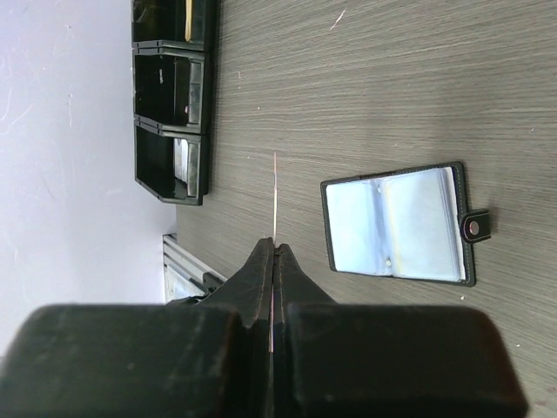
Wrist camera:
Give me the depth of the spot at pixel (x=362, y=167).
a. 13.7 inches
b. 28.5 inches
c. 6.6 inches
a
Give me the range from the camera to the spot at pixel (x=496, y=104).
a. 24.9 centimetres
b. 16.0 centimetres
a
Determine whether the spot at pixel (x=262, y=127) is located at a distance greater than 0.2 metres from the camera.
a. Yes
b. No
a
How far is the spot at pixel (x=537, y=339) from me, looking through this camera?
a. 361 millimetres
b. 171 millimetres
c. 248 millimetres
c
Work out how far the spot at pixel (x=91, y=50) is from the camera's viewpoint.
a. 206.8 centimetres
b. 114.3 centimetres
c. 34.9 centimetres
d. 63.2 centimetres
d
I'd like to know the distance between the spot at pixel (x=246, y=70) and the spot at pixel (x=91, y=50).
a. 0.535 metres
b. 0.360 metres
b
